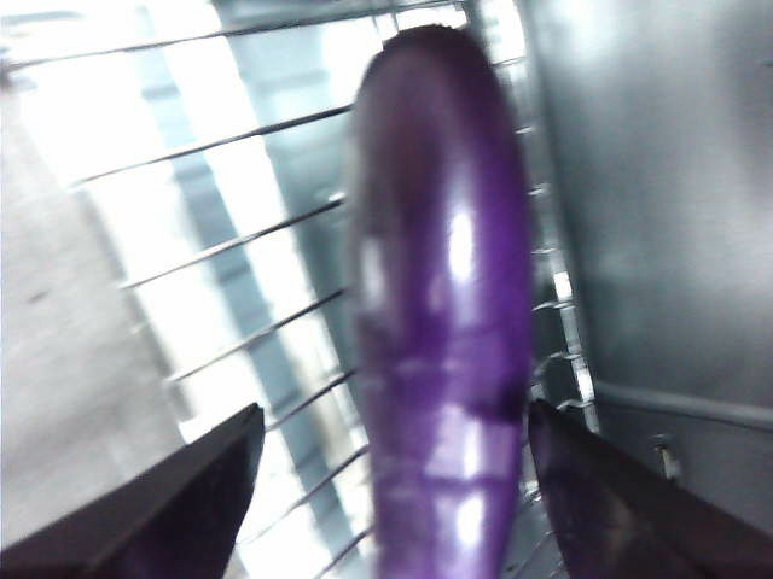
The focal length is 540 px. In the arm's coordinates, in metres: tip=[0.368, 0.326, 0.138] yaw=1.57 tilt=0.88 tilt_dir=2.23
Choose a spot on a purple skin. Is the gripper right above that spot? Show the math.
Purple skin: pixel (440, 327)
Spot straight below the gripper: (400, 418)
Error right in the picture ~ -0.006 m (measured parallel to the ground, though from here the point appears right of the landing spot)
Error up in the picture ~ 0.020 m
Picture right, in the arm's axes = (cos(yaw), sin(yaw)) = (cos(1.57), sin(1.57)) = (0.001, 1.000)
Picture up, in the arm's axes = (-sin(yaw), cos(yaw)) = (-1.000, 0.001)
Move = error right * picture right + error up * picture up = -0.006 * (0.001, 1.000) + 0.020 * (-1.000, 0.001) = (-0.020, -0.006) m
Goal = tip + move = (0.368, 0.326) + (-0.020, -0.006) = (0.348, 0.320) m
Length of the move = sqrt((-0.020)**2 + (-0.006)**2) = 0.021 m
Lined up (within 0.02 m)? 0.021 >= 0.02, so no
